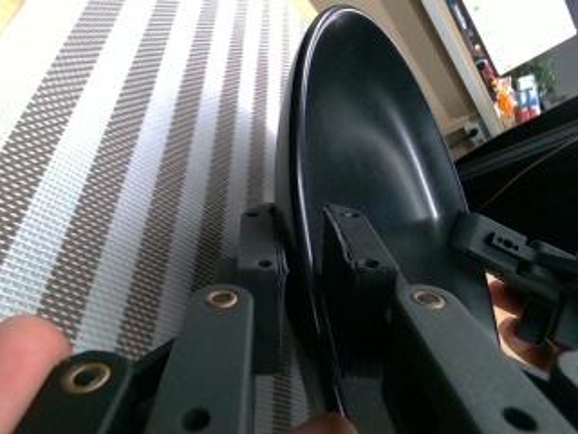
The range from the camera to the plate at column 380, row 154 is 21 centimetres.
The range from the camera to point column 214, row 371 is 5 centimetres.
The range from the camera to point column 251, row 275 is 7 centimetres.
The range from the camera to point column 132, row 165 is 13 centimetres.
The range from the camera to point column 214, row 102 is 18 centimetres.
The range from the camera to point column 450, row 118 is 191 centimetres.
